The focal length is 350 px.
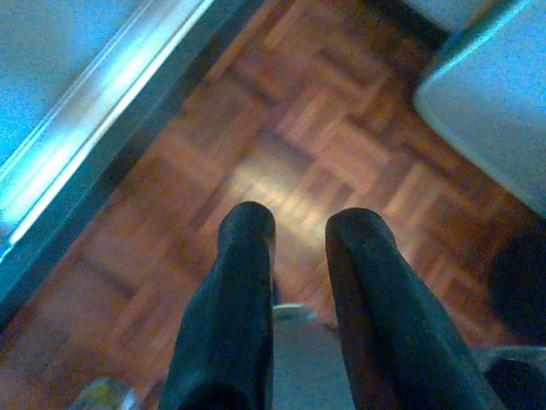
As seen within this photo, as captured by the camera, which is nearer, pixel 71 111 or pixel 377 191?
pixel 71 111

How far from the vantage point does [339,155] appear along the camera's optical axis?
68.9 cm

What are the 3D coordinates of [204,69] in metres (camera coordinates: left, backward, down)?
(0.133, -0.657, -0.260)

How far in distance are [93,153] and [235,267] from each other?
54.5 cm

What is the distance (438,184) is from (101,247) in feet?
2.174

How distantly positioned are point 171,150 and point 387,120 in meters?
0.437

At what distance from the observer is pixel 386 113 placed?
70.3 cm

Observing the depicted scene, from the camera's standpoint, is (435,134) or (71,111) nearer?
(71,111)

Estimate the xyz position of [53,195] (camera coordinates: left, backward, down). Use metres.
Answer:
(0.330, -0.512, -0.015)

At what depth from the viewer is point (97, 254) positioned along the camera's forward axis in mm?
620

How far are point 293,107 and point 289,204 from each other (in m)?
0.195

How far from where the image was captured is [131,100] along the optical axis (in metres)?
0.534

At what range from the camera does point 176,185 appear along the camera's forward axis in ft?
2.124

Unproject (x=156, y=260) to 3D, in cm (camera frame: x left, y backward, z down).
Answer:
(21.5, -63.0, 10.1)

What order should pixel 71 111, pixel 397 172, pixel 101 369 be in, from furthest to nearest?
pixel 397 172 → pixel 101 369 → pixel 71 111

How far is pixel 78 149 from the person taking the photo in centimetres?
51.8

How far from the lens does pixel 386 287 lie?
0.063 metres

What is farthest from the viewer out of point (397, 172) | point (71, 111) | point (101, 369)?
point (397, 172)

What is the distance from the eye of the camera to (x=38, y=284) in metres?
0.604

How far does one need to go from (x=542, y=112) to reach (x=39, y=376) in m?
0.907

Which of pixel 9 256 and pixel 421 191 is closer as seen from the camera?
pixel 9 256

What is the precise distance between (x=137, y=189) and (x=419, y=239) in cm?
55.4

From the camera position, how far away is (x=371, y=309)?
6.2 cm
